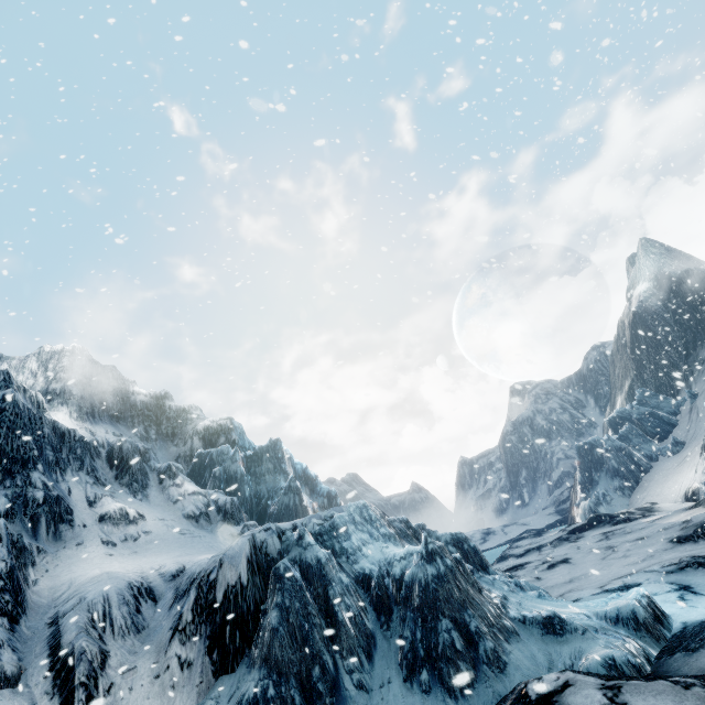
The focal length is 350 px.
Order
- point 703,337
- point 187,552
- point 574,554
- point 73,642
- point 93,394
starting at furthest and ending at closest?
point 703,337
point 93,394
point 574,554
point 187,552
point 73,642

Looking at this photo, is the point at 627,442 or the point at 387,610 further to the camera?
the point at 627,442

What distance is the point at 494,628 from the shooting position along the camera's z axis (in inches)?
312

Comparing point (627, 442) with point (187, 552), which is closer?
point (187, 552)

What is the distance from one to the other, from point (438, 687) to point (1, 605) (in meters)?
10.7

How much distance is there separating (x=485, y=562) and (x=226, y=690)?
889cm

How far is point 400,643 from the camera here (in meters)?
8.12

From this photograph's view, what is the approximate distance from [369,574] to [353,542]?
1336 millimetres

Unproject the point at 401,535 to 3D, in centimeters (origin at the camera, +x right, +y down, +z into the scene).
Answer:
(181, 678, 1302)

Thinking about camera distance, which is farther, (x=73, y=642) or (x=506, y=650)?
(x=73, y=642)

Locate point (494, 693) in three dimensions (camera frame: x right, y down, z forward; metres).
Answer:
(2.69, 6.49, 6.71)

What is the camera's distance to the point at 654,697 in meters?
4.33

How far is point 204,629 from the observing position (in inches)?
348

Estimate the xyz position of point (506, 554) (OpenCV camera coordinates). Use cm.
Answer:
(1253, 1649, 2875)

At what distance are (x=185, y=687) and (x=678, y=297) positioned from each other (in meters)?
65.2

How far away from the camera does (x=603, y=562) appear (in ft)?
53.3

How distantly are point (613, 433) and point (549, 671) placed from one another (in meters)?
45.9

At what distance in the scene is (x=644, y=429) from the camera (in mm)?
40188

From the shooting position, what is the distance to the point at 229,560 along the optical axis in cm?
980

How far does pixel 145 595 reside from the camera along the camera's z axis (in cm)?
1087

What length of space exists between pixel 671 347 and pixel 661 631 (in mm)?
51532

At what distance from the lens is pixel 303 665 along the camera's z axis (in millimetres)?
7762

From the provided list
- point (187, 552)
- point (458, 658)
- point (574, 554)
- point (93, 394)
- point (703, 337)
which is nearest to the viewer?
point (458, 658)
